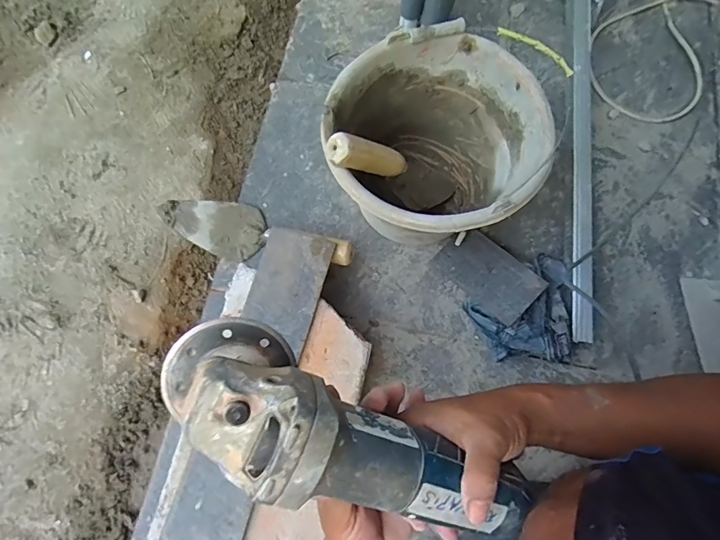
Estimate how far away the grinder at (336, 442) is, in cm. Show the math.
Edge pixels: (171, 345), (516, 539)
Real span ≈ 26.3 cm
Span in the image = √((516 - 171)² + (539 - 345)²) = 396 px
Focal length ≈ 420 px
Depth = focal length × real span / span in the image = 420 × 26.3 / 396 = 27.9 cm
